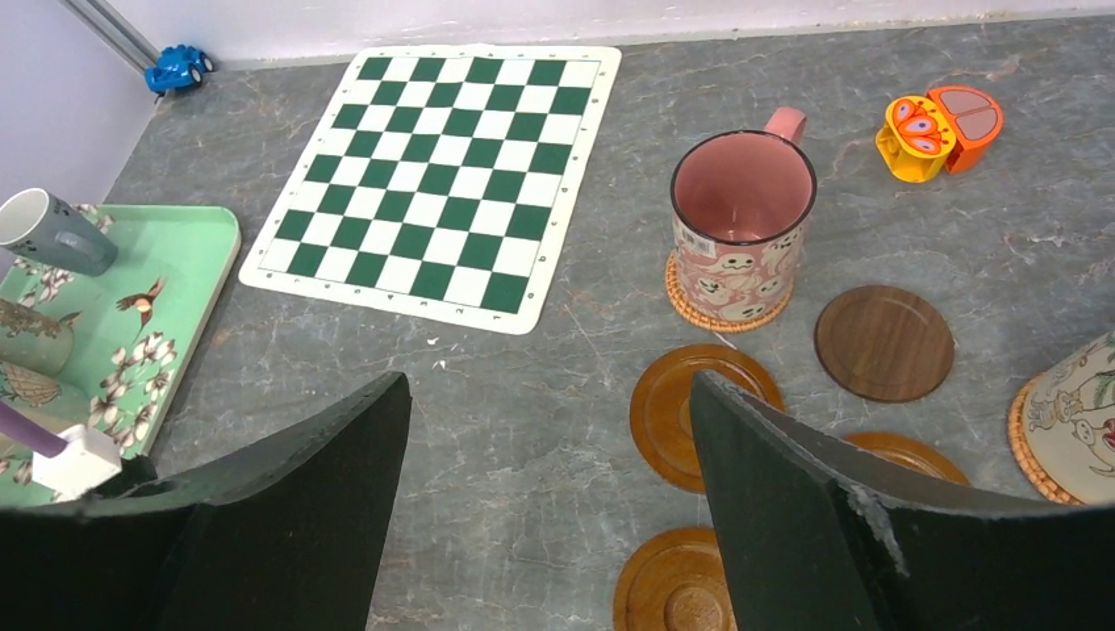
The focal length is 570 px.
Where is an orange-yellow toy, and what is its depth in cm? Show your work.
Position in the image: (942, 125)
Edge pixels: (929, 92), (951, 172)
Size in the image = √((951 − 929)² + (172 − 92)²) = 83 px
Real size ≈ 6.6 cm
Depth = focal length × real size / size in the image = 570 × 6.6 / 83 = 45.3 cm
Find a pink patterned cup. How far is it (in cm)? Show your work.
Position in the image: (744, 178)
Edge pixels: (739, 130), (752, 322)
Size in the image = √((752 − 739)² + (322 − 130)²) = 192 px
Real size ≈ 13.7 cm
Depth = focal length × real size / size in the image = 570 × 13.7 / 192 = 40.7 cm
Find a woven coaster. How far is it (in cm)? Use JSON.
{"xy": [718, 325], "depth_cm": 43.8}
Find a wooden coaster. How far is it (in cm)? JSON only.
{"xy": [884, 342], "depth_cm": 40.5}
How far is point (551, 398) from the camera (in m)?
0.452
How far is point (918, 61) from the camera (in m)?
0.503
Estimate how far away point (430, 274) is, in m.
0.529
